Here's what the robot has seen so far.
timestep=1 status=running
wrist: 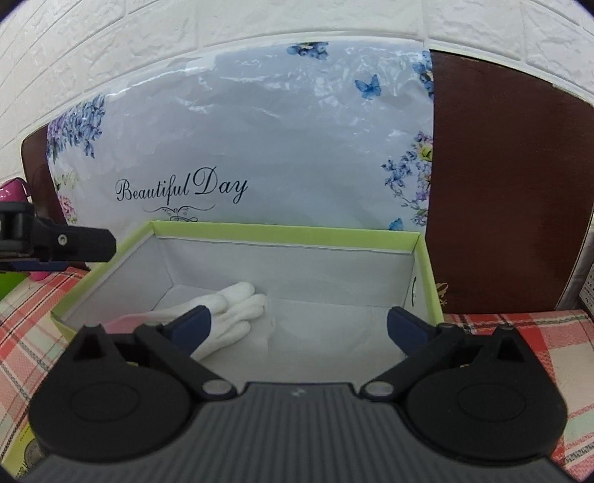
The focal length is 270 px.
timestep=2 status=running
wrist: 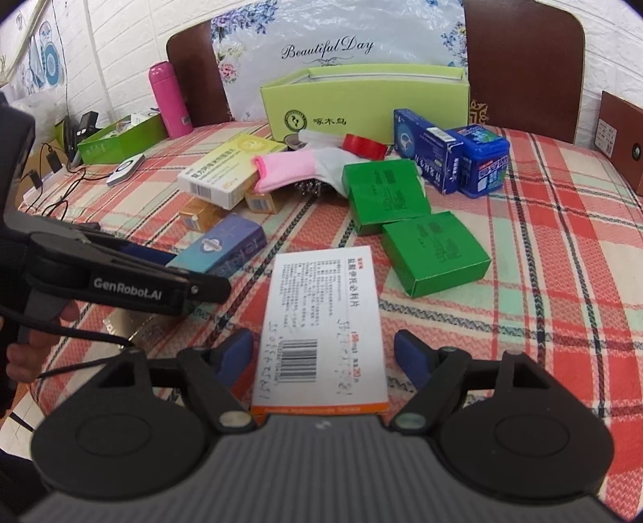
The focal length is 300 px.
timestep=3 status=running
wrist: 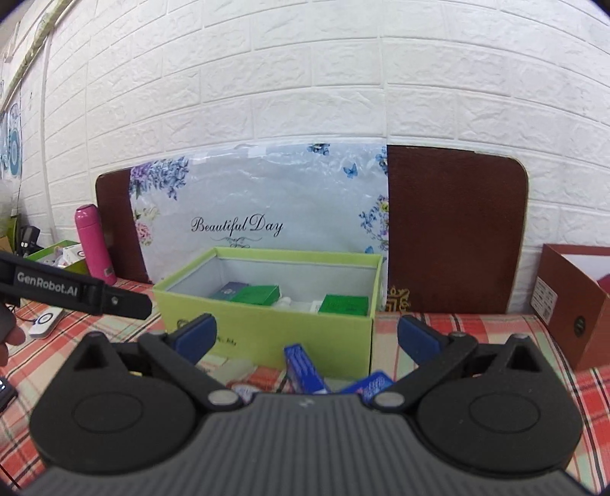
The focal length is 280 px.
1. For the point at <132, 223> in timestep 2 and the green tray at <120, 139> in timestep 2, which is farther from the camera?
Looks like the green tray at <120, 139> in timestep 2.
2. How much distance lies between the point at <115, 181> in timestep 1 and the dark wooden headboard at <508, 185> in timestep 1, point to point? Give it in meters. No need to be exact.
Straight line: 0.40 m.
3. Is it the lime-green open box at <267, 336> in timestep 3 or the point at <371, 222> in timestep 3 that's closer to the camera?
The lime-green open box at <267, 336> in timestep 3 is nearer.
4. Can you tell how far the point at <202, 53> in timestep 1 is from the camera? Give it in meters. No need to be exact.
About 0.20 m from the camera.
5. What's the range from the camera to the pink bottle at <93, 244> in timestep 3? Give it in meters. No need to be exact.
Maybe 0.51 m.
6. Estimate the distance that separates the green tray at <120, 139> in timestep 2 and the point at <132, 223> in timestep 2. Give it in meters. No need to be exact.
They're about 0.36 m apart.
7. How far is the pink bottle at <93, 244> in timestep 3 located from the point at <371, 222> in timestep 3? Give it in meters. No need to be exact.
Around 0.59 m.
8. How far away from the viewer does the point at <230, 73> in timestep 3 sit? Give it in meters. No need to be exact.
Roughly 0.39 m from the viewpoint.
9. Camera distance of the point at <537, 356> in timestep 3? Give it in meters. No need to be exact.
0.06 m or so.
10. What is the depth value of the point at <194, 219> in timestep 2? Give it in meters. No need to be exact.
It's about 0.27 m away.
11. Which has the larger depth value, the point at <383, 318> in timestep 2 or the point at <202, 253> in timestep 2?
It's the point at <202, 253> in timestep 2.
